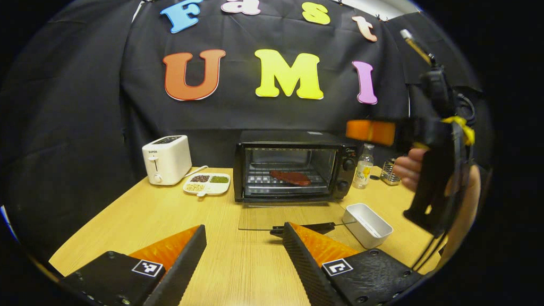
Operator: Depth of the electric oven @ column 293, row 165 from the viewer? In cm, please. Answer in JSON.
Robot: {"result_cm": 66.1}
Operator: Of the white toaster @ column 167, row 159 and the spot at column 170, row 234, which lies nearer to the camera? Answer in JSON.
Robot: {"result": "spot at column 170, row 234"}
Operator: I'd like the distance from the camera to the divided white dish @ column 206, row 183. In cm, please. Answer in JSON.
Robot: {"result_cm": 54.0}
Operator: The divided white dish @ column 206, row 183 is how far from the white toaster @ column 167, row 159? In cm, please. Answer in JSON.
Robot: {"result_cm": 16.4}
Operator: So which is further, the spot at column 335, row 95 or the bench @ column 146, row 215? Answer in JSON.
Robot: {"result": "spot at column 335, row 95"}
Operator: Say how far the bench @ column 146, row 215 is from the electric oven @ column 293, row 165. In cm, please. Answer in JSON.
Robot: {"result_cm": 54.5}
Operator: Tell me the distance between the camera and the spot at column 247, row 248. In cm, please. Answer in JSON.
Robot: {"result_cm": 29.5}
